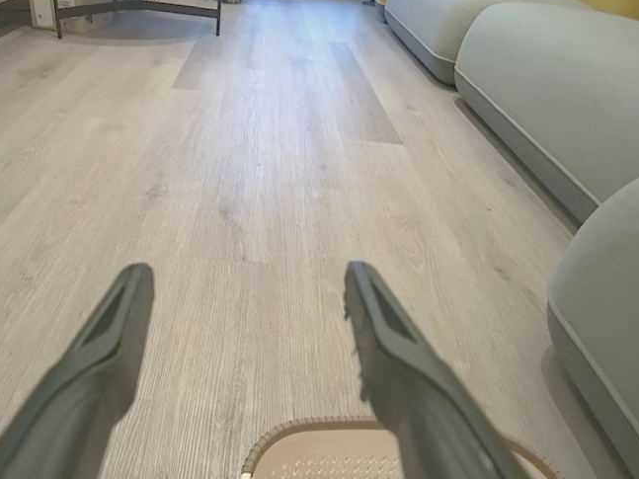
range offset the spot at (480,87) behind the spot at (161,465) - 1040 mm
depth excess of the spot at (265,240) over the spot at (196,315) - 191 mm
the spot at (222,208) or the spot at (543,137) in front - the spot at (222,208)
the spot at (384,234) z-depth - 1042 mm
